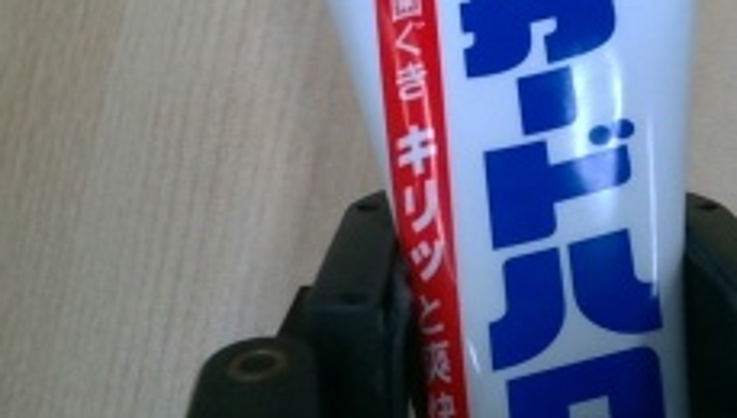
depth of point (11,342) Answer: About 121 millimetres
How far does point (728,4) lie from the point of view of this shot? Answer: About 112 millimetres
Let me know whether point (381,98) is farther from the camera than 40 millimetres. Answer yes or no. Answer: Yes
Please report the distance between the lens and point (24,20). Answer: About 123 millimetres
